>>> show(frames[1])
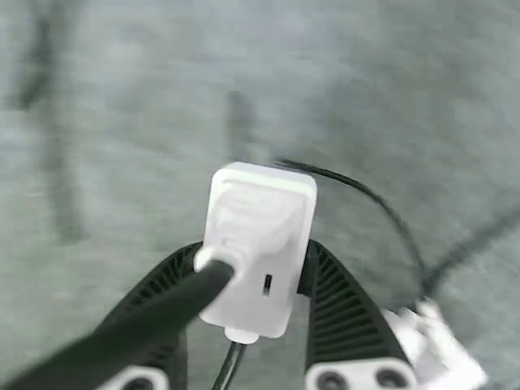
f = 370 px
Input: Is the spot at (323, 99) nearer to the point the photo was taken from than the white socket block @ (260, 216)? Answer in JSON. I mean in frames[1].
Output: {"result": false}
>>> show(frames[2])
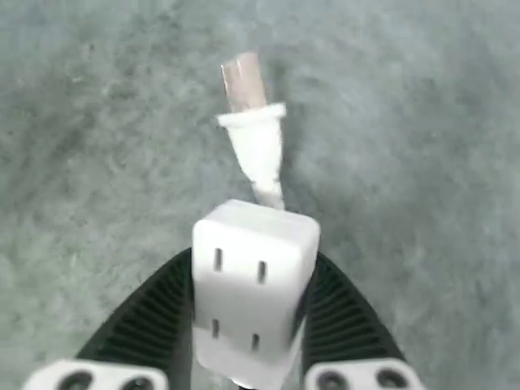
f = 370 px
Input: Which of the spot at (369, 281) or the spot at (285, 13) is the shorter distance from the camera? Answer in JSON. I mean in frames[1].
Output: {"result": "spot at (285, 13)"}
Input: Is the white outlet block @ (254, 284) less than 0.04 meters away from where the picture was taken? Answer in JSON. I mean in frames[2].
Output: {"result": false}
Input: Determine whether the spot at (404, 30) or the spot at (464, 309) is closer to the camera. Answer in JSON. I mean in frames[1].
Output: {"result": "spot at (404, 30)"}
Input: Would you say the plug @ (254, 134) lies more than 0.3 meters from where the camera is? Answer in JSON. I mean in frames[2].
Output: {"result": false}
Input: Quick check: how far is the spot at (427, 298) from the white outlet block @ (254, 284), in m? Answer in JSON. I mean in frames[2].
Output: {"result_m": 0.091}
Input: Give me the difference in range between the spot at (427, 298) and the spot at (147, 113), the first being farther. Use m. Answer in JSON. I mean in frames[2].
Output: {"result_m": 0.024}
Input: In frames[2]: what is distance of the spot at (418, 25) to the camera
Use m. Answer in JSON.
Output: {"result_m": 0.136}
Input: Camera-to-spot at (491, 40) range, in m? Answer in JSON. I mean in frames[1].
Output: {"result_m": 0.195}
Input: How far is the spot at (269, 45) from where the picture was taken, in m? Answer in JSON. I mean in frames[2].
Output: {"result_m": 0.130}
